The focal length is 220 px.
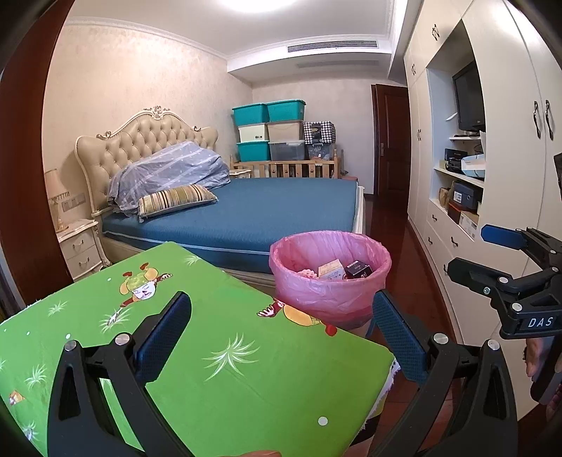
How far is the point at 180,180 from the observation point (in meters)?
1.730

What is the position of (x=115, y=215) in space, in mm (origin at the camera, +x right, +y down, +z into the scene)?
(-1418, -143, 1428)

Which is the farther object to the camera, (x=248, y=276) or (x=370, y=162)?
(x=370, y=162)

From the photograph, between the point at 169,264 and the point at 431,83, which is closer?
the point at 169,264

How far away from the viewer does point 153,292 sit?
13.59 inches

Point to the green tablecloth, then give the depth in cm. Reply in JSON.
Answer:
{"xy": [228, 368], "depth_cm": 21.4}

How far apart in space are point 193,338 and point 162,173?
1.750m

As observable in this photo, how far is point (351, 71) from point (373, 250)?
162.67 inches

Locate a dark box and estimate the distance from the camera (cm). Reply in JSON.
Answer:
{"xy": [358, 269], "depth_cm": 43.9}

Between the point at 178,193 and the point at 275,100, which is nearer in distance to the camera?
the point at 178,193

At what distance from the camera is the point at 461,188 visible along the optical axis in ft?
3.378

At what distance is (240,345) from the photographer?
0.815 ft

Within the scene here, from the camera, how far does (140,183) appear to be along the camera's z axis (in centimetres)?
143.2

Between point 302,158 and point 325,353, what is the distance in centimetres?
323.2

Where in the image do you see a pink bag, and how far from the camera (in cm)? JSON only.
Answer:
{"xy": [329, 281], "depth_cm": 32.0}

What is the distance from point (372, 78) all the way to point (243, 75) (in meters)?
2.404

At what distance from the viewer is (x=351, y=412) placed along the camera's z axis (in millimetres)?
152

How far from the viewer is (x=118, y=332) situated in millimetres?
239

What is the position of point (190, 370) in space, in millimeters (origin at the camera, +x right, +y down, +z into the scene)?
(-111, 166, 204)

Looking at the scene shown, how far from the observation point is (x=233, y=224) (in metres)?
1.046
